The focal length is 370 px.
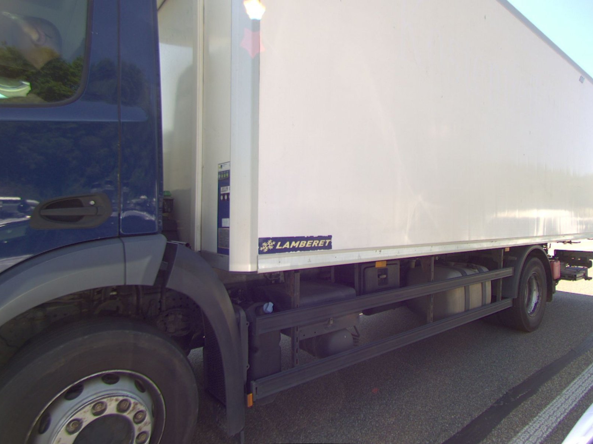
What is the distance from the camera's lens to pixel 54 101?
1.84 meters

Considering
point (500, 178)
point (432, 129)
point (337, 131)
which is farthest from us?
point (500, 178)

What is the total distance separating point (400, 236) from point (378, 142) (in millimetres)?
753

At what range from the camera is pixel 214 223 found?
102 inches

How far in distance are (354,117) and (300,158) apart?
0.58 metres

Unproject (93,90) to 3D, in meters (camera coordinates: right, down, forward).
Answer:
(-1.05, -0.66, 1.96)

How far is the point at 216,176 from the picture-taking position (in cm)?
250

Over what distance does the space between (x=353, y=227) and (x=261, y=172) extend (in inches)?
33.1

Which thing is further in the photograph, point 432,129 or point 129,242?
point 432,129

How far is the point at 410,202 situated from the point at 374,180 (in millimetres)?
487

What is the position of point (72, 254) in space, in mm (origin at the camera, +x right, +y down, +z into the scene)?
(-1018, 142, 1726)

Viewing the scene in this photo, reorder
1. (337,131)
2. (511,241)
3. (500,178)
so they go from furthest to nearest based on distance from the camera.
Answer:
1. (511,241)
2. (500,178)
3. (337,131)

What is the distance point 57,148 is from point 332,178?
156 cm

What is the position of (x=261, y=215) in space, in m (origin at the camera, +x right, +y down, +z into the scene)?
(-0.20, -0.04, 2.19)

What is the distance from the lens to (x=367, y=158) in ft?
8.98

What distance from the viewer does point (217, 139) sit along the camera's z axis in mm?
2583

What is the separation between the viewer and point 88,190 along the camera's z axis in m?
1.75

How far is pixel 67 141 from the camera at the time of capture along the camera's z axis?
169 cm

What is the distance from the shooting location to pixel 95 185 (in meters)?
1.77

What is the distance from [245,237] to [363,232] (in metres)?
0.94

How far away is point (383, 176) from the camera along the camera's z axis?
9.41ft

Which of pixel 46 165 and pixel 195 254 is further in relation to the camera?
pixel 195 254

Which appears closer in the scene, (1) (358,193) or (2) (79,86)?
(2) (79,86)
